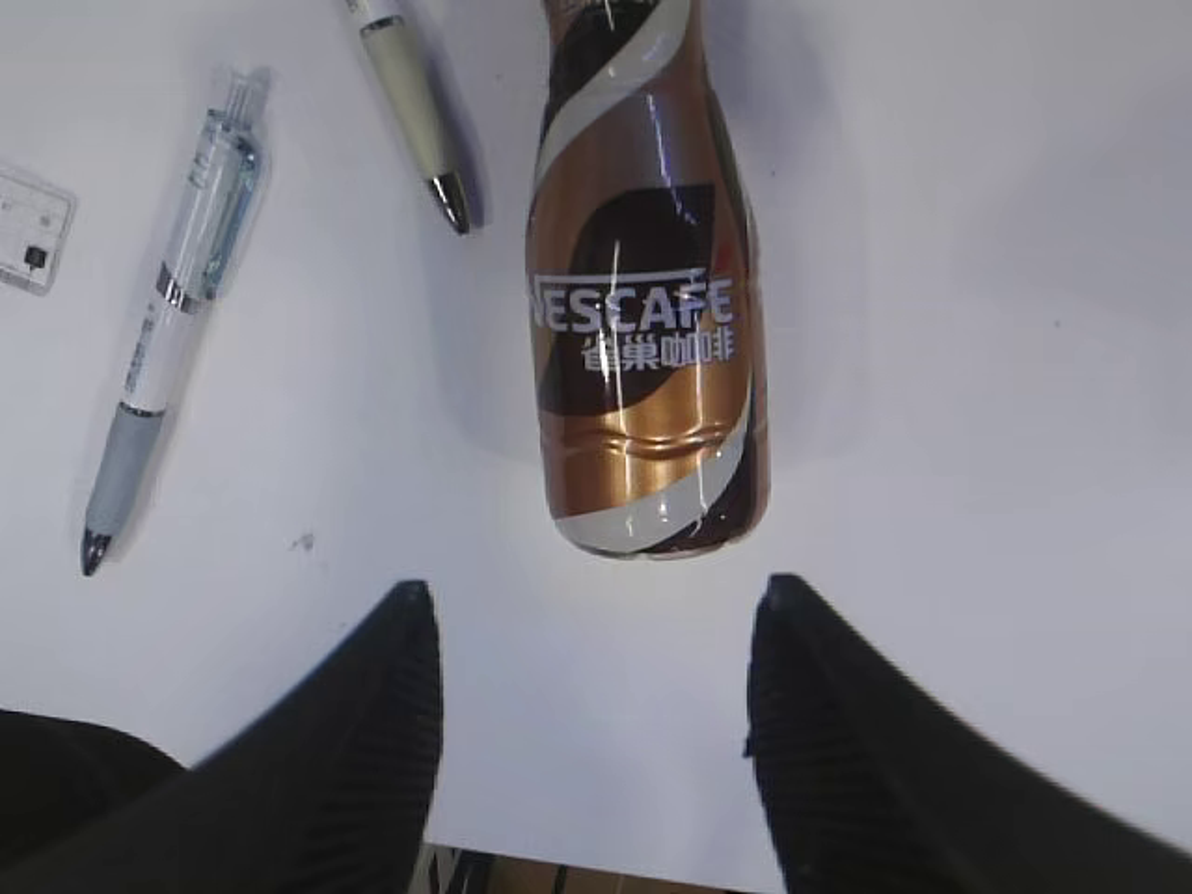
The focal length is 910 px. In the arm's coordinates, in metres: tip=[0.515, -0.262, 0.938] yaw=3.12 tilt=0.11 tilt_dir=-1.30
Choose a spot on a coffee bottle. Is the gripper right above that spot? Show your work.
Coffee bottle: at (643, 298)
Spot straight below the gripper: (595, 396)
Error right in the image ≈ 0.011 m
Error up in the image ≈ 0.022 m
Image right, in the arm's axes = (cos(yaw), sin(yaw)) = (cos(3.12), sin(3.12)) = (-1.000, 0.022)
Image up, in the arm's axes = (-sin(yaw), cos(yaw)) = (-0.022, -1.000)
Move = error right × image right + error up × image up = 0.011 × (-1.000, 0.022) + 0.022 × (-0.022, -1.000) = (-0.011, -0.022) m
New position = tip + move = (0.515, -0.262) + (-0.011, -0.022) = (0.504, -0.284) m
Length of the move = √((-0.011)² + (-0.022)²) = 0.025 m
Lined up (within 0.02 m)? 0.025 ≥ 0.02, so no
